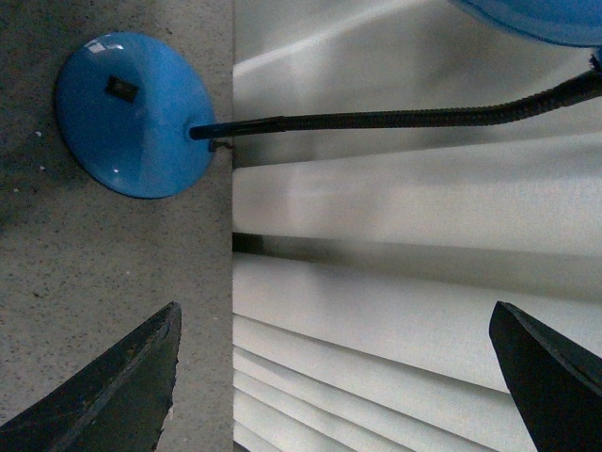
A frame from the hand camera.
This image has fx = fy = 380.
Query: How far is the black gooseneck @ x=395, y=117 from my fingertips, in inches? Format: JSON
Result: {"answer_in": 6.0}
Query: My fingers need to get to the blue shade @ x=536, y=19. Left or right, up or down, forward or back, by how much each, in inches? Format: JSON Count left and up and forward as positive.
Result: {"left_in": -2.4, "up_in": 2.7, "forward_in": 2.0}
